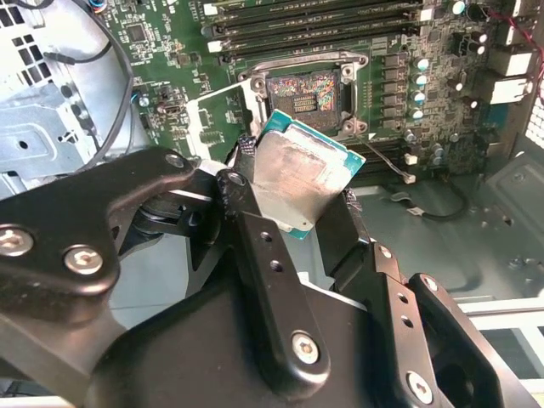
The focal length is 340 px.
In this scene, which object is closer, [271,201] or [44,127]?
[271,201]

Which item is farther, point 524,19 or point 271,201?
point 524,19

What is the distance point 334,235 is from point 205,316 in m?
0.083

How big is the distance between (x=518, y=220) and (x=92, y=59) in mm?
344

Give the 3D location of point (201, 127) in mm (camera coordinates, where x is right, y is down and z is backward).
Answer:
(-51, -55, -250)

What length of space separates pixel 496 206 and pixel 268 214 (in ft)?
0.662

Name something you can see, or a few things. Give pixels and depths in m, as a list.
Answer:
- cpu (297, 174): 0.142 m

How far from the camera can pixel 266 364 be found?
0.197 ft

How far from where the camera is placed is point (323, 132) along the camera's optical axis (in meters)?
0.294

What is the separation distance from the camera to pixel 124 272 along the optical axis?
285 millimetres

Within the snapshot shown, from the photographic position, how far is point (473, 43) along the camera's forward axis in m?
0.247

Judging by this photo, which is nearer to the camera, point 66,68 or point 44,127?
point 44,127

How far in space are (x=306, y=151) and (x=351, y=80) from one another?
0.158 metres

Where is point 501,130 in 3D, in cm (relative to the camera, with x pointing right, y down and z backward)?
(19.2, -6.0, -27.7)

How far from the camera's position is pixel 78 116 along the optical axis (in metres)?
0.305

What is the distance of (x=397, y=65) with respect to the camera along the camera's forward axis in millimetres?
261

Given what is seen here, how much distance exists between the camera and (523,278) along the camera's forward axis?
0.705 feet

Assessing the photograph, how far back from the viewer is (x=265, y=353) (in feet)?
0.200
